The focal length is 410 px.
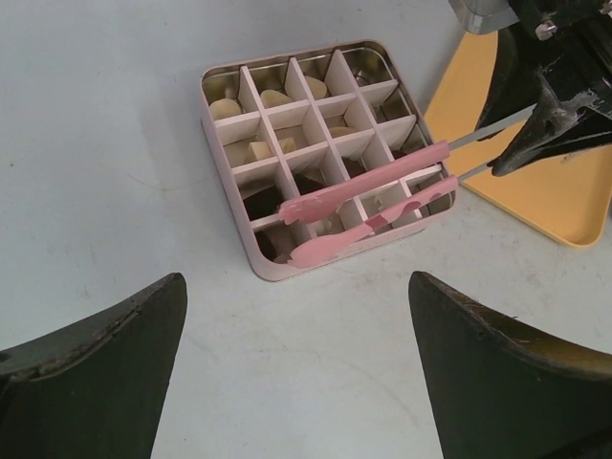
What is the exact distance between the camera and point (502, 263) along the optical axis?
0.405 m

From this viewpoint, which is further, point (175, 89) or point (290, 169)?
point (175, 89)

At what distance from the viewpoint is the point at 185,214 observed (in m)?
0.359

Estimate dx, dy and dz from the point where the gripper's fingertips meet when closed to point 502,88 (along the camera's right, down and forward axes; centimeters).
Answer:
(11.3, -9.7, 8.0)

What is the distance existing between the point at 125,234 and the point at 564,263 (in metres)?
0.424

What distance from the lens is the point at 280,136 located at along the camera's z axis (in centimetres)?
38.2

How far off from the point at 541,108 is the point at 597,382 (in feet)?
0.619

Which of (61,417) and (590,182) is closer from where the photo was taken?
(61,417)

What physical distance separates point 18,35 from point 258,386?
1.275ft

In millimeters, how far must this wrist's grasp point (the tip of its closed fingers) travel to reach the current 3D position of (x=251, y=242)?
169

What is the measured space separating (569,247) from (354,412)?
0.932ft

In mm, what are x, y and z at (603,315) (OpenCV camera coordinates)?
(298, 86, 409)

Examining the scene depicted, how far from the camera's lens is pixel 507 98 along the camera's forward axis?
237 mm

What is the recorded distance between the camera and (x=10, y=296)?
1.025 feet

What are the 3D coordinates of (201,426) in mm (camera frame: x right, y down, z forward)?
(-80, 150, 311)

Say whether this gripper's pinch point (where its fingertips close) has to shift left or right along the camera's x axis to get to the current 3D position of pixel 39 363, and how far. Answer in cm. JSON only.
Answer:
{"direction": "left", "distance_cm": 4.2}

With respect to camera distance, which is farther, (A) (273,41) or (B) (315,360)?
(A) (273,41)

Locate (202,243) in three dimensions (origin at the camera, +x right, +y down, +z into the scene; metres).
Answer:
(-0.090, 0.012, 0.354)

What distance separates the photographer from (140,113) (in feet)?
1.246

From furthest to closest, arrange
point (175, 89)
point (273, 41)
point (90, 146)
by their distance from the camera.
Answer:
point (273, 41), point (175, 89), point (90, 146)

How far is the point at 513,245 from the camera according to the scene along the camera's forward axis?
1.358 ft

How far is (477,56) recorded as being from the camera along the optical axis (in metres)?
0.481

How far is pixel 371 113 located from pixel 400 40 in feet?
0.526

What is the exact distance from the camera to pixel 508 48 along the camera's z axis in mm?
207

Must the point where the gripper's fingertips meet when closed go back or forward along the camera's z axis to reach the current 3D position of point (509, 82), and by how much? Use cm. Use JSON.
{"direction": "forward", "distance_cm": 7.6}

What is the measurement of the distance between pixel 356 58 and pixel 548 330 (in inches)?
12.64

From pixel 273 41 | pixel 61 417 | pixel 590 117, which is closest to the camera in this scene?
pixel 61 417
